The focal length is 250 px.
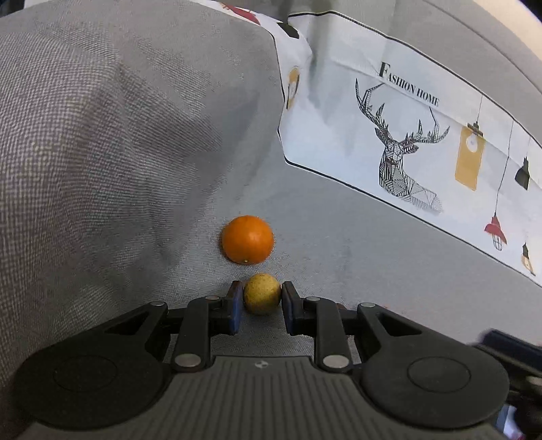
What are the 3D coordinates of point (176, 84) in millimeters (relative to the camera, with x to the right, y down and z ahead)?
(-40, -65, 97)

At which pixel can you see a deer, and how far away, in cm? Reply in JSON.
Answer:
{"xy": [400, 159], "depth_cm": 35.3}

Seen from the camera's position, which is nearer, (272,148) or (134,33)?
(134,33)

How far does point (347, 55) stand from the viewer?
0.329 metres

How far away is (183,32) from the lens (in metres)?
0.104

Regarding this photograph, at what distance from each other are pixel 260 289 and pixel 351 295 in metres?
0.094

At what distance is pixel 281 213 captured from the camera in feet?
0.801

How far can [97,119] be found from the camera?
0.192ft

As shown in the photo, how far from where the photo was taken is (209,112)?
0.419 feet

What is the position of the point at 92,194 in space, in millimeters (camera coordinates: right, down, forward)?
(-55, -10, 67)

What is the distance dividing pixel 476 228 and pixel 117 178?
0.485 m

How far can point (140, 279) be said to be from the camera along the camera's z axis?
0.125 meters

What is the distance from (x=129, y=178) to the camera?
0.278 ft

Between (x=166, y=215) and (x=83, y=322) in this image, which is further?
(x=166, y=215)

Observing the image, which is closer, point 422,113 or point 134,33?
point 134,33

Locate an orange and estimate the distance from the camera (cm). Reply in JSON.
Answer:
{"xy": [247, 239], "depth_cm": 17.8}

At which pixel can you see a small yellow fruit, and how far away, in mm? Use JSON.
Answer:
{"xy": [262, 293], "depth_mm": 143}

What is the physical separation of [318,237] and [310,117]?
0.233m

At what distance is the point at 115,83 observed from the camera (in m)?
0.063

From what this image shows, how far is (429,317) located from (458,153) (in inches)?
12.66
